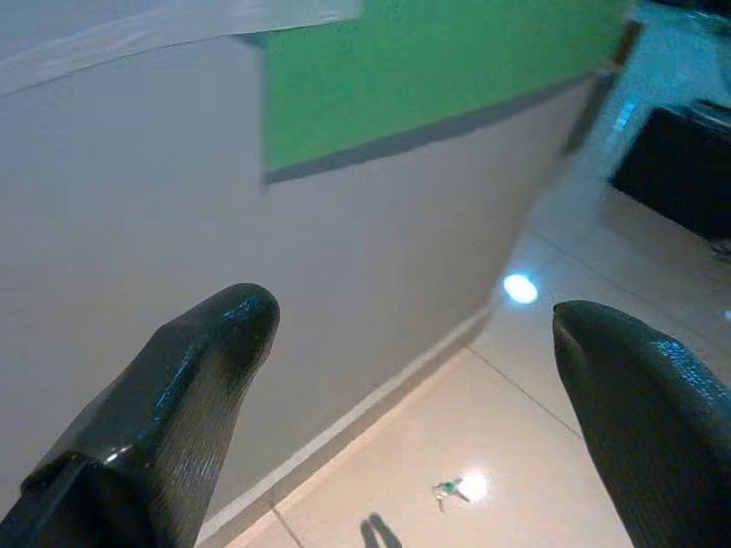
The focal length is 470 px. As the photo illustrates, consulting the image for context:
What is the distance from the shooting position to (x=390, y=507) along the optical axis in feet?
2.605

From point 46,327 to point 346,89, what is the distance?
0.868 ft

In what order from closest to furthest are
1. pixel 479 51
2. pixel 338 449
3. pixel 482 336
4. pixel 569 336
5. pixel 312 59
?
pixel 569 336 < pixel 312 59 < pixel 479 51 < pixel 338 449 < pixel 482 336

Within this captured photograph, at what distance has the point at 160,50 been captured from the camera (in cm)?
24.5

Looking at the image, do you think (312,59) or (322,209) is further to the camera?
(322,209)

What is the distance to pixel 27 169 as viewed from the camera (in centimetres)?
23.8

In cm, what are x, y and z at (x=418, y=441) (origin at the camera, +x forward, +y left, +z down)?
(87.7, -9.0, 30.8)

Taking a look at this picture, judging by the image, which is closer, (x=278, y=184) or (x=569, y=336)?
(x=569, y=336)

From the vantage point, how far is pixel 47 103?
22.5cm

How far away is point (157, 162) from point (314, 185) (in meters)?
0.144

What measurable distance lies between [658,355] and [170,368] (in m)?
0.074

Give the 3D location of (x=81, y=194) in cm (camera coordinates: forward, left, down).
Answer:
(26.6, 16.7, -4.8)

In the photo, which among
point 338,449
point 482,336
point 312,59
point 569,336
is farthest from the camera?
point 482,336

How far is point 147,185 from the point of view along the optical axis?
292 mm

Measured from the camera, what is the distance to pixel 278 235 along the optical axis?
16.13 inches

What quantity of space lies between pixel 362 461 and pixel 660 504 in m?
0.823

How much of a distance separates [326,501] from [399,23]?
72.5cm

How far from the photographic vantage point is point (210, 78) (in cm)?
27.5

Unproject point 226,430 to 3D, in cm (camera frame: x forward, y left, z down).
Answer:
(8.5, 2.6, 2.8)

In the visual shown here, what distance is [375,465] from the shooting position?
834mm

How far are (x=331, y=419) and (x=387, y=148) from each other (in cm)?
51.7

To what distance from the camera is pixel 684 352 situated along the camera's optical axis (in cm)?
7.4

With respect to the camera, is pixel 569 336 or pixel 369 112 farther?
pixel 369 112
